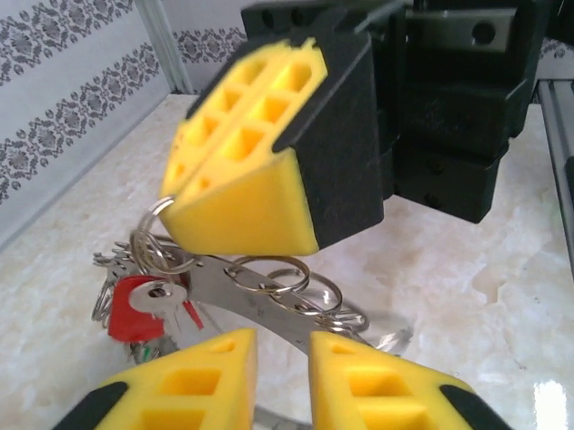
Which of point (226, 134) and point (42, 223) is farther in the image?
point (42, 223)

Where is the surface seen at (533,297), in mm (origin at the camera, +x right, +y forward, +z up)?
(235, 341, -79)

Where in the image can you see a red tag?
[128, 324]

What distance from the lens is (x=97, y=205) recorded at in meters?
0.554

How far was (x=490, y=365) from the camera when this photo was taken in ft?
1.002

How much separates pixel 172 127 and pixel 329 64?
0.658 meters

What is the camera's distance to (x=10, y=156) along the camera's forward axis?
0.546 m

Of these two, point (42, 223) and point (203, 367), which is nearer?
point (203, 367)

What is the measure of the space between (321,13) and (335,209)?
0.220 feet

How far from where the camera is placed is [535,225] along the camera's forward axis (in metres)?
0.398

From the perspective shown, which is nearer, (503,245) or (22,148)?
(503,245)

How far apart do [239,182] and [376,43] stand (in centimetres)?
5.4

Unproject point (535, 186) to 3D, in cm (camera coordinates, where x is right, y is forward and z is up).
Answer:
(30.3, 43.8, 3.4)

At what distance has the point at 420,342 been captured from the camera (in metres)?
0.329

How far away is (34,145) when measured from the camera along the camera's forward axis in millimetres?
576

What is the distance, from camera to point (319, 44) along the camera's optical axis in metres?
0.098

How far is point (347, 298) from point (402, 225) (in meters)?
0.120

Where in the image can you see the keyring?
(259,300)

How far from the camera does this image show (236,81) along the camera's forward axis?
11.3cm
